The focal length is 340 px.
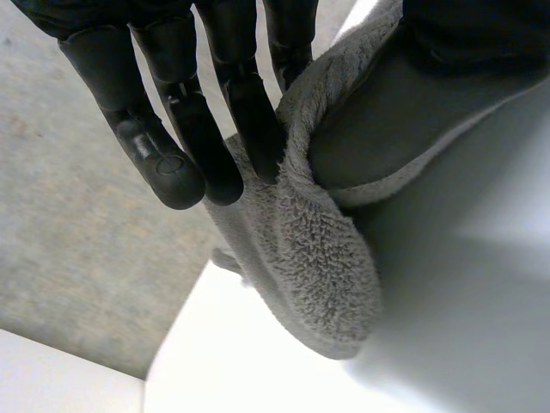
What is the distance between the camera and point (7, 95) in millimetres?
569

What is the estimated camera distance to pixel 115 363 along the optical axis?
648 mm

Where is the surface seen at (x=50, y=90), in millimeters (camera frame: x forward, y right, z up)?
(589, -398, 209)

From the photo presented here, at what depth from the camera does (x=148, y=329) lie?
26.18 inches

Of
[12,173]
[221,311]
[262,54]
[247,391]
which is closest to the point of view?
[247,391]

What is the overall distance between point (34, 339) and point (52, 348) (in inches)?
1.51

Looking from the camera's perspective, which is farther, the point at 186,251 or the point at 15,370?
the point at 186,251

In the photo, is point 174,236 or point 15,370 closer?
point 15,370

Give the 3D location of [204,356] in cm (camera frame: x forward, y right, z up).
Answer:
(44.3, -9.4, -19.4)

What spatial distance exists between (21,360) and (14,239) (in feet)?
0.66

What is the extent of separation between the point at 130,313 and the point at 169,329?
84 millimetres

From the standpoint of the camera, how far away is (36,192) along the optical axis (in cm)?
59.0

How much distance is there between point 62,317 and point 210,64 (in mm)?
561

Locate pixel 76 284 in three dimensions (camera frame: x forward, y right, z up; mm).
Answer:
(618, -369, -139)

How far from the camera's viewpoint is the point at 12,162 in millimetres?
576

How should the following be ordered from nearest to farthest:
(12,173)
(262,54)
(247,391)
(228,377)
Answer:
(247,391), (228,377), (12,173), (262,54)

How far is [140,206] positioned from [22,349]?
300mm

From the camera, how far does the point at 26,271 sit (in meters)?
0.59

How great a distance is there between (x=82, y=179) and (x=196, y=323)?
1.096 feet

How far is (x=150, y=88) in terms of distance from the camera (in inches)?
25.28

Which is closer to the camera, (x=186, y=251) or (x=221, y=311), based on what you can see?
(x=221, y=311)

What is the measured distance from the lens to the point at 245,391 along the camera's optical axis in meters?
0.31

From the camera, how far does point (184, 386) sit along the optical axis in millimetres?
454
